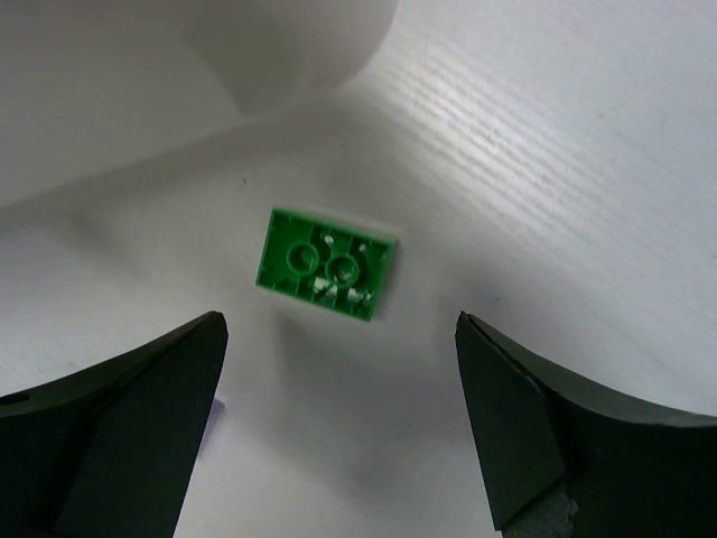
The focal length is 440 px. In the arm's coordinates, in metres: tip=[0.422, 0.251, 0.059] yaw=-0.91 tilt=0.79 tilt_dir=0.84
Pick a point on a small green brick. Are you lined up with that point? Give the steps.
Small green brick: at (325, 263)
Spot straight below the gripper: (351, 313)
Offset right in the picture ≈ -0.011 m
Offset up in the picture ≈ 0.019 m
Picture right, in the arm's axes = (cos(yaw), sin(yaw)) = (cos(-0.91), sin(-0.91)) = (0.614, -0.790)
Picture up, in the arm's axes = (-sin(yaw), cos(yaw)) = (0.790, 0.614)
Move = offset right × picture right + offset up × picture up = -0.011 × (0.614, -0.790) + 0.019 × (0.790, 0.614) = (0.008, 0.020) m
Goal = tip + move = (0.422, 0.251) + (0.008, 0.020) = (0.430, 0.271) m
Distance to move = √(0.008² + 0.020²) = 0.022 m
Lined up (within 0.02 m)? 0.022 ≥ 0.02, so no
